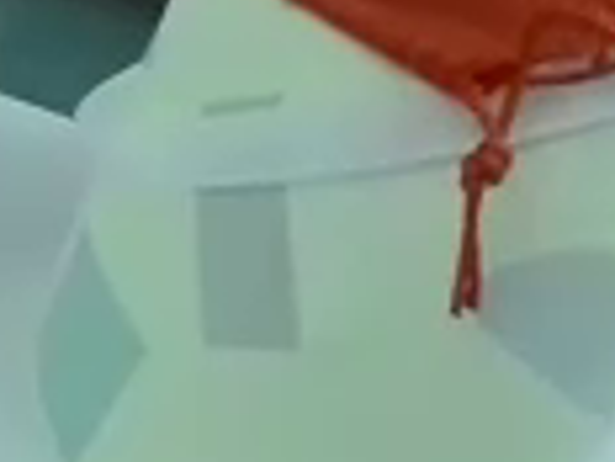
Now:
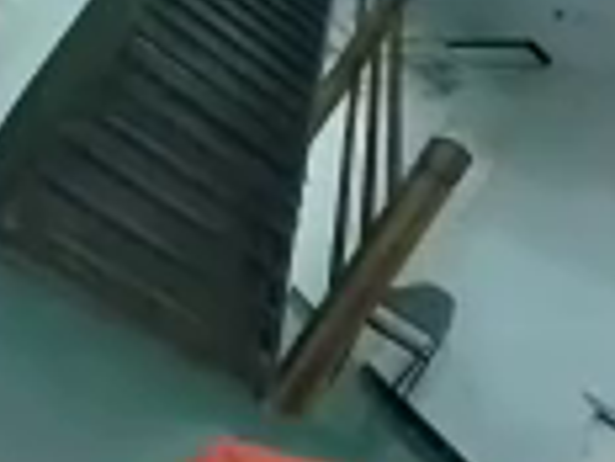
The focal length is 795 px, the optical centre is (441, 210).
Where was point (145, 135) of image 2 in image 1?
out of view
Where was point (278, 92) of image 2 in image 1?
out of view
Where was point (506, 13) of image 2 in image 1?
out of view
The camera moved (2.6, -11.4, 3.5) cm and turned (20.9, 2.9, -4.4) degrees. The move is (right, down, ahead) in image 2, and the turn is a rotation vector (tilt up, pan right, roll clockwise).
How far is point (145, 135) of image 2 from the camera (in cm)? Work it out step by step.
In image 1: out of view, so can't triangulate
Estimated depth ≈ 325.6 cm
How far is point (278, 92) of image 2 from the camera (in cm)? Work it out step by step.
In image 1: out of view, so can't triangulate
Estimated depth ≈ 413.6 cm
